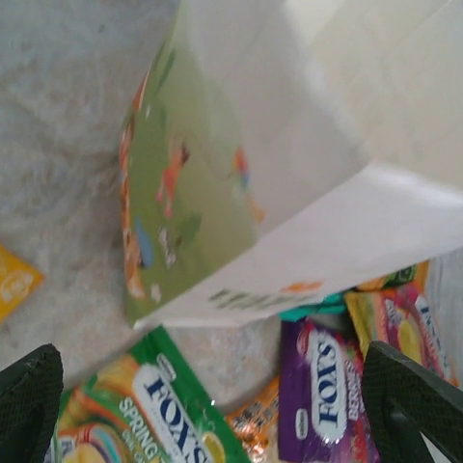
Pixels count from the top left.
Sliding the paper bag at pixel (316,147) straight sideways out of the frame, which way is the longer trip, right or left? left
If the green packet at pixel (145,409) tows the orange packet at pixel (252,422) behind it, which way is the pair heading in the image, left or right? left
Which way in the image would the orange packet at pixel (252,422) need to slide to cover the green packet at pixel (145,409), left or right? left
